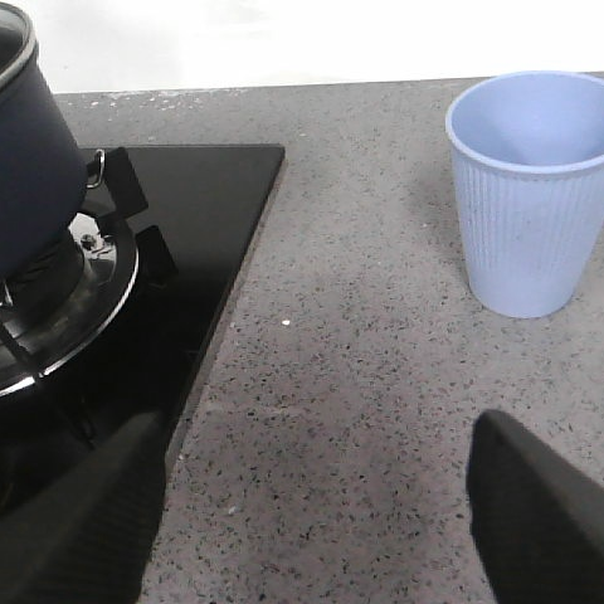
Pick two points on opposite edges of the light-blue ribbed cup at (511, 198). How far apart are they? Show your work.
True size ~ 11.7 cm
Opposite edges: (473, 292), (565, 72)
Apparent size = sqrt((565 - 473)**2 + (292 - 72)**2) = 238 px
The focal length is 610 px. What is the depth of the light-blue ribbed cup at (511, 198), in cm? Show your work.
Distance = focal length * true size / apparent size = 610 * 11.7 / 238 = 30.0 cm
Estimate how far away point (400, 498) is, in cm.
27.3
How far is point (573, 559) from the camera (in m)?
0.076
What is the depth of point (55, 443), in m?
0.314
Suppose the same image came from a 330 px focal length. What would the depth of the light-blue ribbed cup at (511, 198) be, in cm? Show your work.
Distance = focal length * true size / apparent size = 330 * 11.7 / 238 = 16.2 cm
